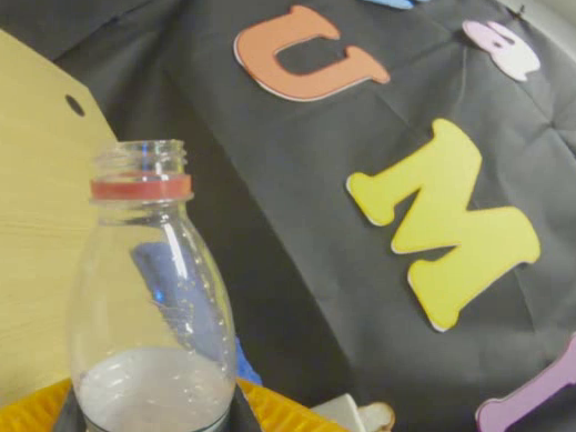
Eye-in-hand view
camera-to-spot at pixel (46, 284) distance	25 cm
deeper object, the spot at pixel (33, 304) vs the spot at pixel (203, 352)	the spot at pixel (33, 304)
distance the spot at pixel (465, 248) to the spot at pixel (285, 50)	62 cm
